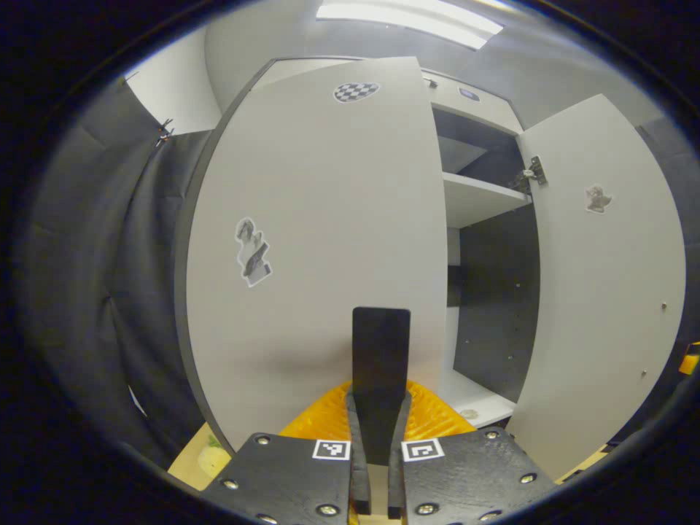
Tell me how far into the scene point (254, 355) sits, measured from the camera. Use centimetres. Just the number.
15.1
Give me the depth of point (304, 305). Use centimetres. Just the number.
15.9
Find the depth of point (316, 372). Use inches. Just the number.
6.0
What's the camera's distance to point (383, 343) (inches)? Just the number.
4.7
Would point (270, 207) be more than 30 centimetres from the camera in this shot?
No
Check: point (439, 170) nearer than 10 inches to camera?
Yes
